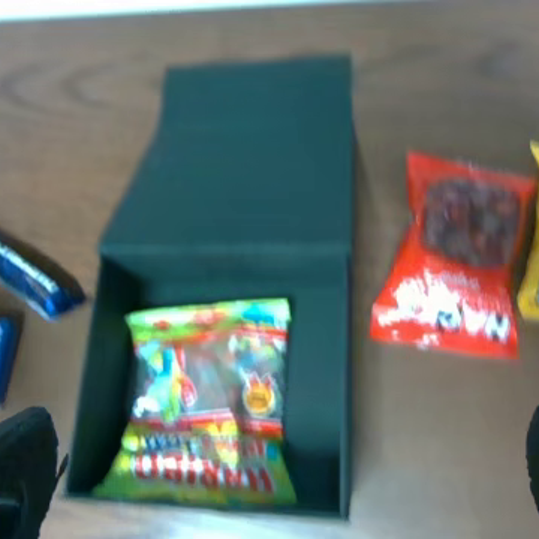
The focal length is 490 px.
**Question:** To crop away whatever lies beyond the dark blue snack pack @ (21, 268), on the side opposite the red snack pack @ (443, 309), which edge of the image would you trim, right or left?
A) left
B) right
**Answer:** A

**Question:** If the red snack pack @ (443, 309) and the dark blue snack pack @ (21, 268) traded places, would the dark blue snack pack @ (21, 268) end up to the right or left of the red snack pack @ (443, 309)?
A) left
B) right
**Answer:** B

